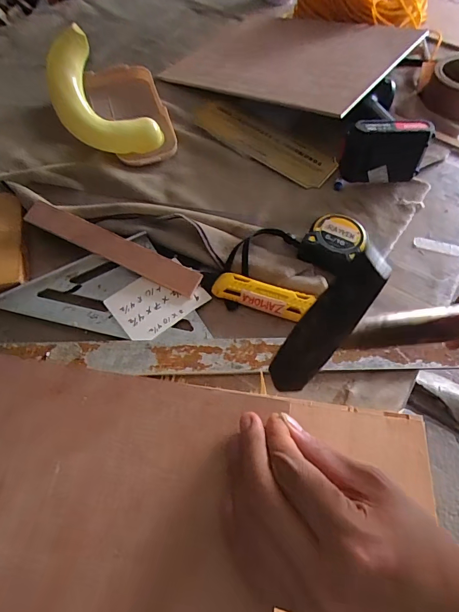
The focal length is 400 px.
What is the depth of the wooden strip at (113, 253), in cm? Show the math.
Opposite edges: (30, 208), (196, 288)
True size ~ 20.8 cm
Size in pixels = sqrt((196 - 30)**2 + (288 - 208)**2) = 184 px
Distance = focal length * true size / size in pixels = 400 * 20.8 / 184 = 45.2 cm
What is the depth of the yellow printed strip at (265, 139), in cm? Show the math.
Opposite edges: (198, 107), (330, 177)
True size ~ 22.2 cm
Size in pixels = sqrt((330 - 198)**2 + (177 - 107)**2) = 149 px
Distance = focal length * true size / size in pixels = 400 * 22.2 / 149 = 59.6 cm
